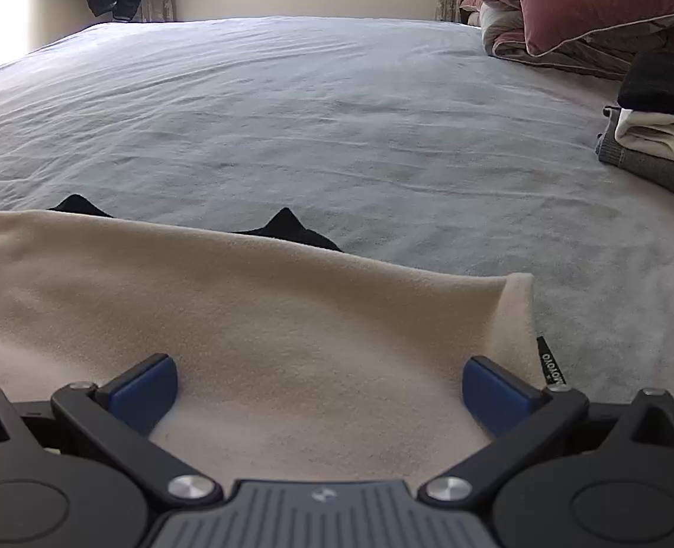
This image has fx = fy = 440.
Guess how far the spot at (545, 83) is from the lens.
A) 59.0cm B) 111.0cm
A) 59.0cm

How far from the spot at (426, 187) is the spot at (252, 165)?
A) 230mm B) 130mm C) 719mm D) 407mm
B) 130mm

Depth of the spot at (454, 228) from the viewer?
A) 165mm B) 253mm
B) 253mm

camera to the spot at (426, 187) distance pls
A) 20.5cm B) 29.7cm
B) 29.7cm

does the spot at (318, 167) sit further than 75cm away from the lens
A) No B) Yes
A) No

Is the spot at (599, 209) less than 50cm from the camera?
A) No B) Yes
B) Yes

